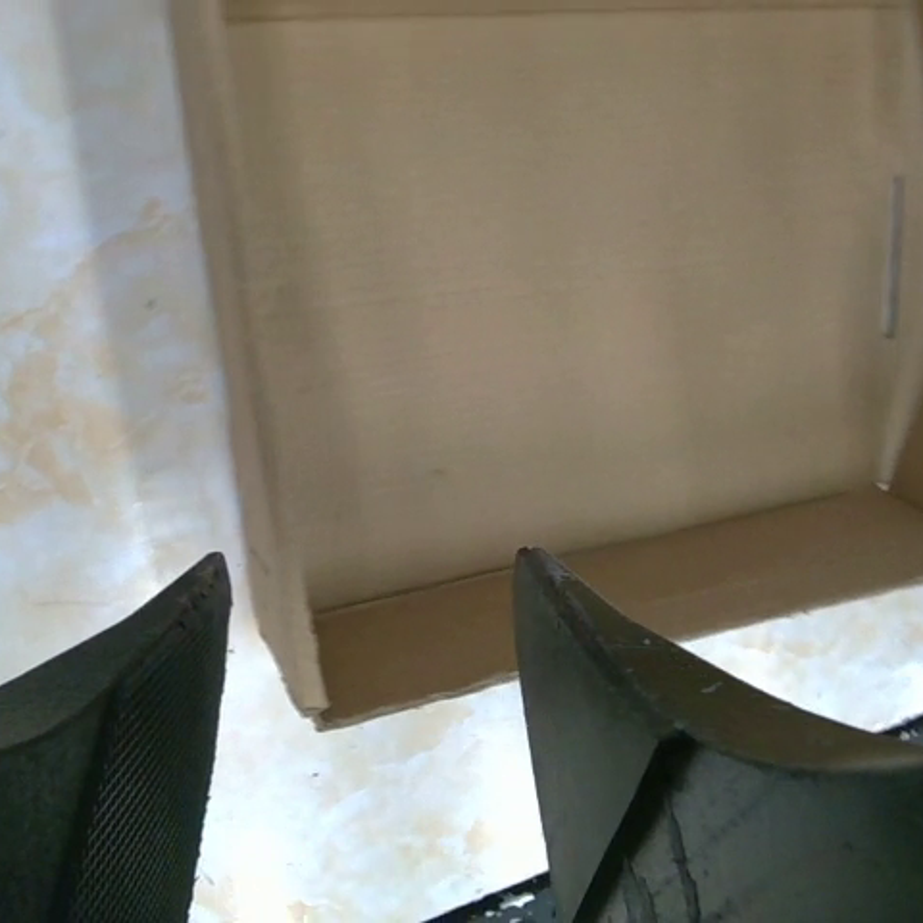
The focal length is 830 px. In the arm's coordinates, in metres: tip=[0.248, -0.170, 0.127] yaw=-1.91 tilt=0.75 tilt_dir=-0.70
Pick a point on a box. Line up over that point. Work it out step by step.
Box: at (610, 231)
Spot straight below the gripper: (262, 463)
Gap right in the image ≈ 0.118 m
Gap up in the image ≈ 0.074 m
Image right, in the arm's axes = (cos(yaw), sin(yaw)) = (cos(-1.91), sin(-1.91)) = (-0.333, -0.943)
Image up, in the arm's axes = (-sin(yaw), cos(yaw)) = (0.943, -0.333)
Move = gap right * image right + gap up * image up = 0.118 * (-0.333, -0.943) + 0.074 * (0.943, -0.333) = (0.030, -0.136) m
Target = tip + move = (0.248, -0.170) + (0.030, -0.136) = (0.278, -0.306) m
Distance to move = sqrt(0.030^2 + (-0.136)^2) = 0.139 m
Lined up before moving (within 0.02 m)? 0.139 >= 0.02, so no
